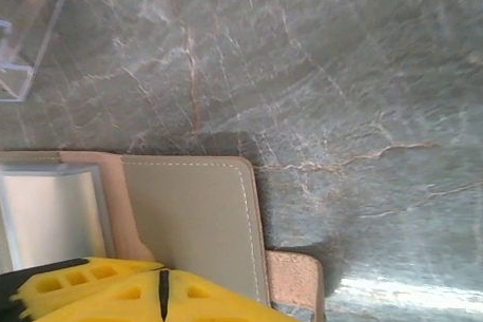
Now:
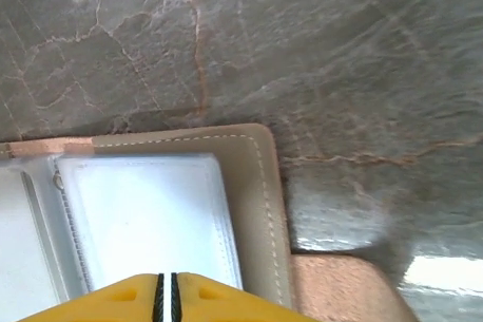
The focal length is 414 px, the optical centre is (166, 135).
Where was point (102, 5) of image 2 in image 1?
[126, 53]
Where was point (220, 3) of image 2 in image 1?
[208, 55]
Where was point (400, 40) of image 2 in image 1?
[326, 84]
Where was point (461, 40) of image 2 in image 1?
[365, 85]
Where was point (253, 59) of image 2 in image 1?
[231, 95]
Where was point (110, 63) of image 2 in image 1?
[130, 95]
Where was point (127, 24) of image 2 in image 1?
[143, 68]
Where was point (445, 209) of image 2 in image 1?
[363, 204]
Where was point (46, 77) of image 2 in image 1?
[83, 104]
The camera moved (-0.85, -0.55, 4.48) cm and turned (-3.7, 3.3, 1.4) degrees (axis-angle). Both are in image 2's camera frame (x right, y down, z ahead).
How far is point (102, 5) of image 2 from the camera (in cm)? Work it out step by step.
In image 1: (126, 53)
Lens distortion: small
Corrected for the turn = (126, 53) rotated by (3.7, -3.3, -1.4) degrees = (99, 25)
Parallax in y = 25 − 5 = 20 px
Pixels from centre = 25 − 135 = -110 px
Depth = (focal length × move down − pixels from centre × move ahead) ÷ parallax = (414 × (-0.55) − (-110) × 4.48) ÷ 20 = (-227.7 − (-492.8)) ÷ 20 = 265.1 ÷ 20 = 13.3 cm
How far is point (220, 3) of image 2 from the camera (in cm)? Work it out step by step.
In image 1: (208, 55)
Lens distortion: small
Corrected for the turn = (208, 55) rotated by (3.7, -3.3, -1.4) degrees = (182, 27)
Parallax in x = 182 − 220 = -38 px
Pixels from centre = 182 − 166 = 16 px
Depth = (focal length × move right − pixels from centre × move ahead) ÷ parallax = (414 × (-0.85) − 16 × 4.48) ÷ (-38) = (-351.9 − 71.68) ÷ (-38) = -423.58 ÷ (-38) = 11.1 cm
